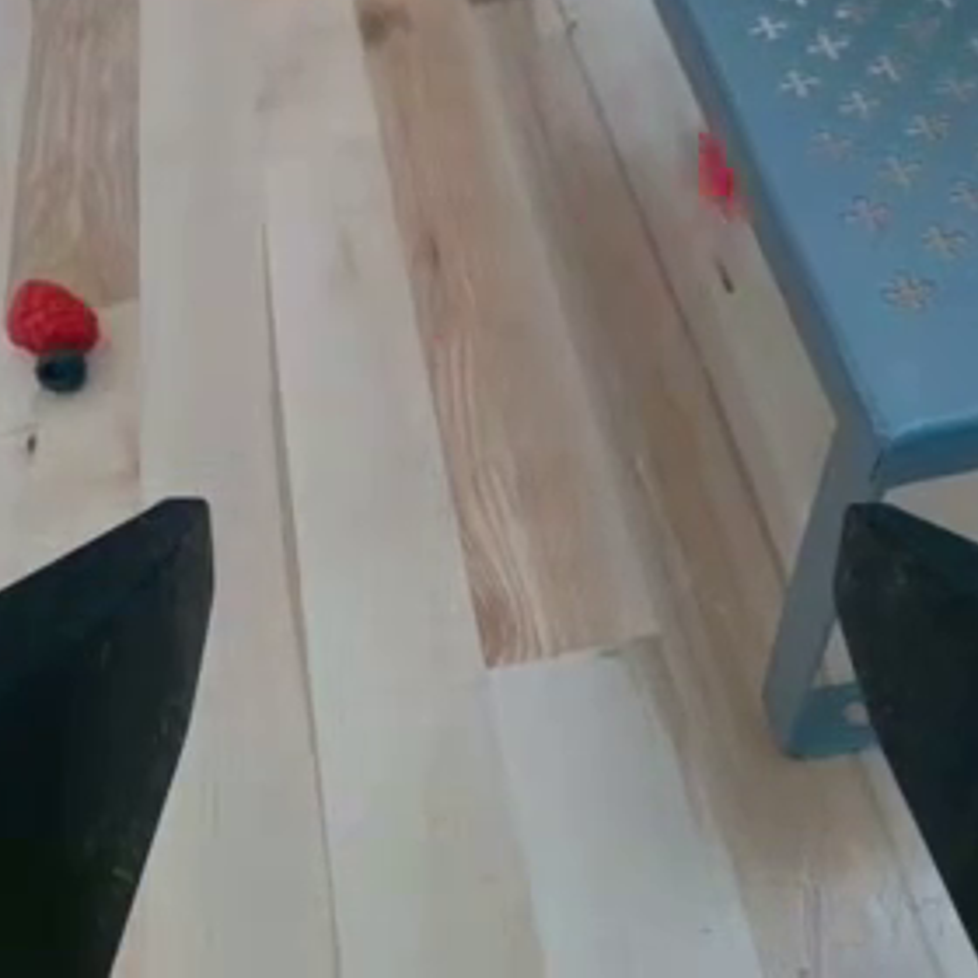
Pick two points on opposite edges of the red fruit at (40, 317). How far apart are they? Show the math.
Real size ≈ 2.6 cm
Opposite edges: (8, 317), (96, 317)
Size in pixels = 96 − 8 = 88 px
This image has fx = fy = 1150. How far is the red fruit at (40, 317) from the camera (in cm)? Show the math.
Depth = focal length × real size ÷ size in pixels = 1150 × 2.6 ÷ 88 = 34.0 cm
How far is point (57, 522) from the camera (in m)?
0.316
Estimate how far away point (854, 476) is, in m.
0.158
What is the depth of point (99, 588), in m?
0.085
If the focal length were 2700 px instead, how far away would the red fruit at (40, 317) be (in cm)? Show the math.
Depth = focal length × real size ÷ size in pixels = 2700 × 2.6 ÷ 88 = 79.8 cm
